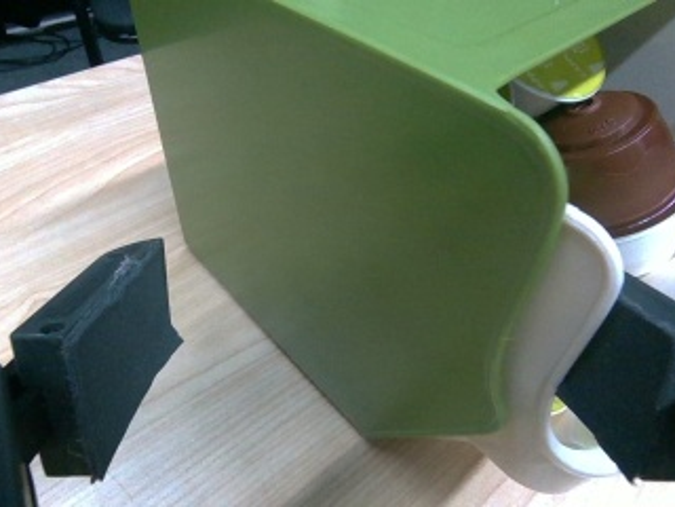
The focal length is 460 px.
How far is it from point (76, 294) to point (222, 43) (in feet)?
0.223

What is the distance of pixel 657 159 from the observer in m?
0.159

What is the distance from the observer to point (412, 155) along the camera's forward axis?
0.263 ft

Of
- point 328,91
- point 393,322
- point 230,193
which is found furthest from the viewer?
point 230,193

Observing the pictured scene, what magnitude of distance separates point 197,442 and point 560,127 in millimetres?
164

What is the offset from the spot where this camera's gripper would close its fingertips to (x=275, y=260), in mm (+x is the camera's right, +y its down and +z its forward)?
(-21, -5, 29)

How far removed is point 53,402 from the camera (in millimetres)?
66

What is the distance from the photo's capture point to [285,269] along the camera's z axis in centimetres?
14.0

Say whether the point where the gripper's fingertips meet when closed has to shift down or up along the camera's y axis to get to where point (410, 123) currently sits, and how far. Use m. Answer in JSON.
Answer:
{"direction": "up", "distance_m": 0.029}

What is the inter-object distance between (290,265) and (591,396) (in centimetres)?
8.3

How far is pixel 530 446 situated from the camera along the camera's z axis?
9.1 cm

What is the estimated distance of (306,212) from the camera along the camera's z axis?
4.53 inches

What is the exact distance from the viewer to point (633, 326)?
6.8 centimetres

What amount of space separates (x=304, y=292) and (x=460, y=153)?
7.6 centimetres

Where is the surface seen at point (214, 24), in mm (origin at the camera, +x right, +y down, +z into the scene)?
(-30, -55, 107)

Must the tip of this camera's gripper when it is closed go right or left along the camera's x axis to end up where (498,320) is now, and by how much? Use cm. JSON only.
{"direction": "right", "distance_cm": 2.7}

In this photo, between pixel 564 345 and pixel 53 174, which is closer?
pixel 564 345

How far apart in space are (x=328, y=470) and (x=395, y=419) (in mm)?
37

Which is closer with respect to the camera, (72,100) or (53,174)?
(53,174)

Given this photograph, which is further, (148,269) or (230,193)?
(230,193)

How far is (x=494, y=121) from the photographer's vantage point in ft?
0.216

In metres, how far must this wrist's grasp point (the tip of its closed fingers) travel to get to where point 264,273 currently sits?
0.048

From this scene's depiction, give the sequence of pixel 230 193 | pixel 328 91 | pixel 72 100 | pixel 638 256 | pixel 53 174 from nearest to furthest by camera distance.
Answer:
pixel 328 91, pixel 230 193, pixel 638 256, pixel 53 174, pixel 72 100

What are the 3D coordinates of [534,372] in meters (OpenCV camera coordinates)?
(0.034, 0.021, 0.082)

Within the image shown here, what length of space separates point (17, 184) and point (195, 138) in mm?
154

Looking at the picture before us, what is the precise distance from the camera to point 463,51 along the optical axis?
0.251ft

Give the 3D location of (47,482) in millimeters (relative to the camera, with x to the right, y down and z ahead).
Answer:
(-93, 73, 139)
